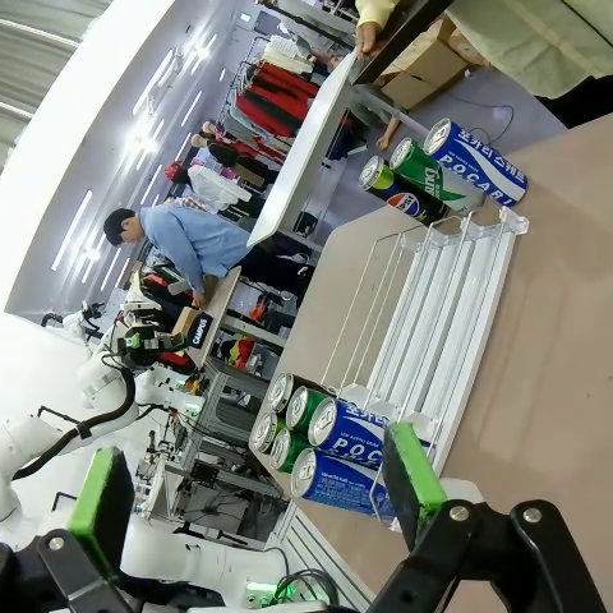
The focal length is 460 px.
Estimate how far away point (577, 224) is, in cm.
41.5
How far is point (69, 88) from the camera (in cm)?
354.0
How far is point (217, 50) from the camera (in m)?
4.985
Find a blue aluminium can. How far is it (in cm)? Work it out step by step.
Position in the image: (345, 431)
Edges: (340, 456), (356, 407)
Size in pixels = sqrt((356 - 340)**2 + (456 - 407)**2) = 52 px
Physical size ~ 5.2 cm
Distance = focal length * physical size / size in pixels = 460 * 5.2 / 52 = 46.0 cm
